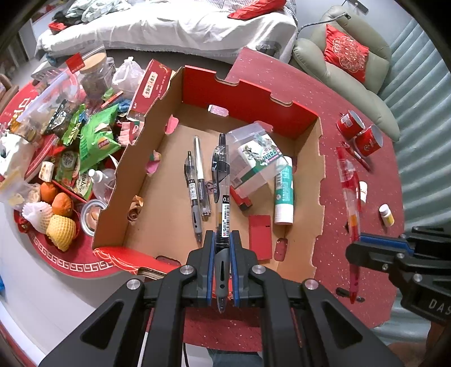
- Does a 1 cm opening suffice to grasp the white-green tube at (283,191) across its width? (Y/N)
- N.
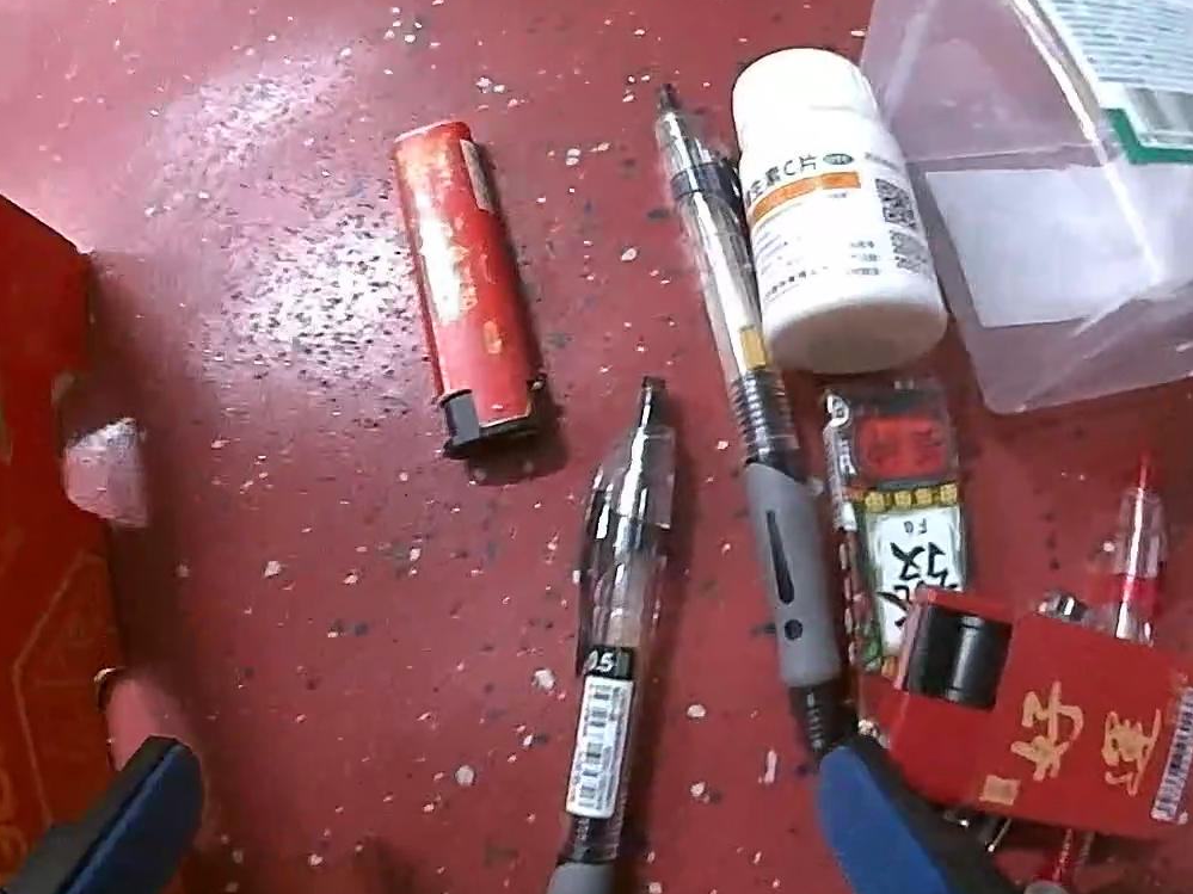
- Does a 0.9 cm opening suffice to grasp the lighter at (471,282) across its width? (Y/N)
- N.
